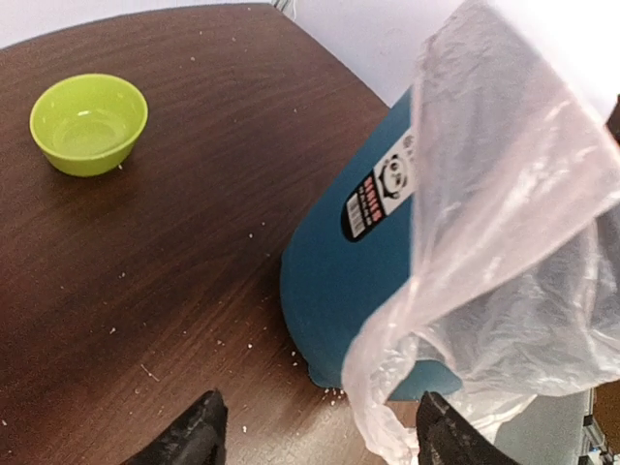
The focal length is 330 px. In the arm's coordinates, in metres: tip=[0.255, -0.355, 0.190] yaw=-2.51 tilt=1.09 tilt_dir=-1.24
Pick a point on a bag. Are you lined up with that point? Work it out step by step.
Bag: pixel (509, 299)
Where the gripper would land, going straight down: (212, 418)
Error right in the image ≈ 0.059 m
Error up in the image ≈ 0.035 m
Image right, in the arm's axes = (cos(yaw), sin(yaw)) = (cos(-2.51), sin(-2.51)) = (-0.807, -0.590)
Image up, in the arm's axes = (-sin(yaw), cos(yaw)) = (0.590, -0.807)
Move = error right · image right + error up · image up = 0.059 · (-0.807, -0.590) + 0.035 · (0.590, -0.807) = (-0.027, -0.063) m
New position = tip + move = (0.255, -0.355) + (-0.027, -0.063) = (0.228, -0.418) m
Distance to move = √((-0.027)² + (-0.063)²) = 0.069 m
Lined up (within 0.02 m)? 0.069 ≥ 0.02, so no
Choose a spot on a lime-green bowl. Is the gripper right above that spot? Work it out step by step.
Lime-green bowl: pixel (89, 118)
Where the gripper would land, going straight down: (212, 418)
Error right in the image ≈ -0.189 m
Error up in the image ≈ 0.243 m
Image right, in the arm's axes = (cos(yaw), sin(yaw)) = (cos(-2.51), sin(-2.51)) = (-0.807, -0.590)
Image up, in the arm's axes = (-sin(yaw), cos(yaw)) = (0.590, -0.807)
Move = error right · image right + error up · image up = -0.189 · (-0.807, -0.590) + 0.243 · (0.590, -0.807) = (0.296, -0.085) m
New position = tip + move = (0.255, -0.355) + (0.296, -0.085) = (0.551, -0.440) m
Distance to move = √(0.296² + (-0.085)²) = 0.308 m
Lined up (within 0.02 m)? 0.308 ≥ 0.02, so no
